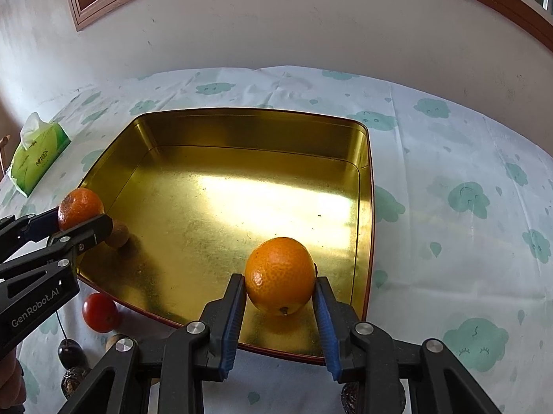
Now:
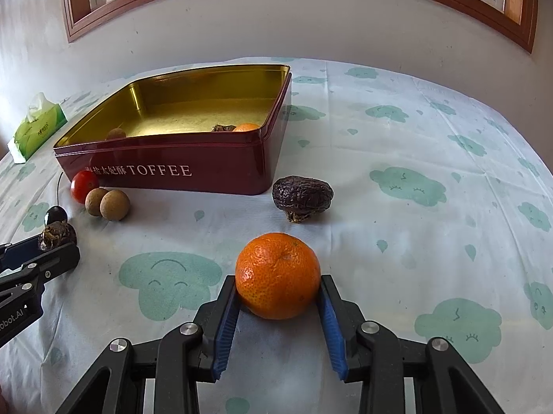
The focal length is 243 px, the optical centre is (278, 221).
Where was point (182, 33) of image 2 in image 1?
[208, 24]
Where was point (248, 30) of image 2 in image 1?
[290, 26]
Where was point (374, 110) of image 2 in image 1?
[457, 196]
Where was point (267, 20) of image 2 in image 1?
[314, 15]
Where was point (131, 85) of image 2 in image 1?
[137, 123]
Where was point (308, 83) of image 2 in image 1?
[376, 127]
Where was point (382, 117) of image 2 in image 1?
[466, 209]
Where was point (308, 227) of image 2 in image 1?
out of view
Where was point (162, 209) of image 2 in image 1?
hidden
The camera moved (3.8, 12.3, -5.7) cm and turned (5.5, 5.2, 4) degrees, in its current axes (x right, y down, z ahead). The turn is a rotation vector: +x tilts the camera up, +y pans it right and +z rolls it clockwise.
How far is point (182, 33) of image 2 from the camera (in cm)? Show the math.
Match in image 1: (208, 24)
Lens distortion: too large to triangulate
Estimated depth ~ 49.1 cm
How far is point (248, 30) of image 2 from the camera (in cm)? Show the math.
Match in image 1: (290, 26)
Lens distortion: too large to triangulate
Estimated depth ~ 47.8 cm
